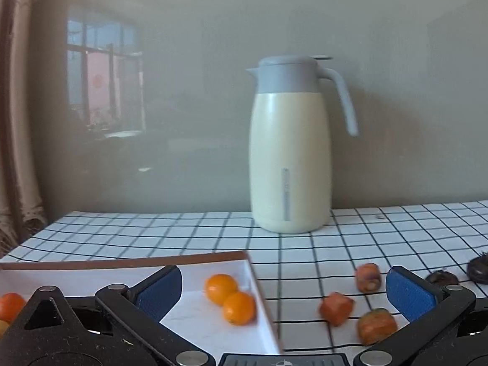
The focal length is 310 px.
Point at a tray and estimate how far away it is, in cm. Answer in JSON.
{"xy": [195, 318], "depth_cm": 28.7}
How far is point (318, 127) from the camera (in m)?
0.462
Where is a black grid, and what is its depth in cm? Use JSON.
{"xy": [299, 269], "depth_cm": 38.8}
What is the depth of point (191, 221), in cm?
54.4
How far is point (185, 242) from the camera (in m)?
0.462
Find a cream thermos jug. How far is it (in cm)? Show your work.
Pixel: (290, 148)
Endpoints: (302, 56), (304, 231)
Size in the image = √((304 - 302)² + (231 - 56)²) = 175 px
Physical size ≈ 26.7 cm
Depth = focal length × physical size / size in the image = 310 × 26.7 / 175 = 47.3 cm
